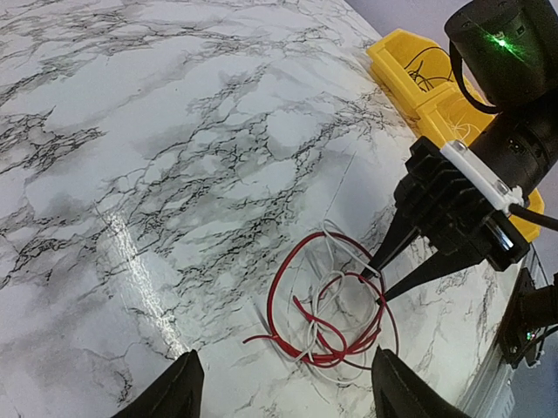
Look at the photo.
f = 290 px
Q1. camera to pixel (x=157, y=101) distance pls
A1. 8.8 in.

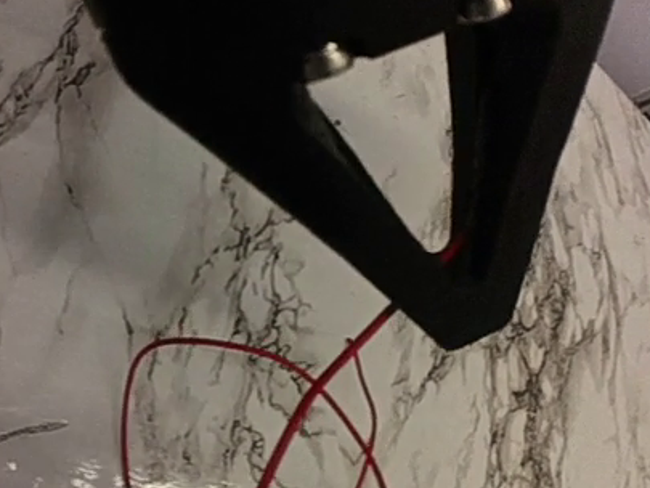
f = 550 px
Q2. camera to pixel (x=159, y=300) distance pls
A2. 7.6 in.

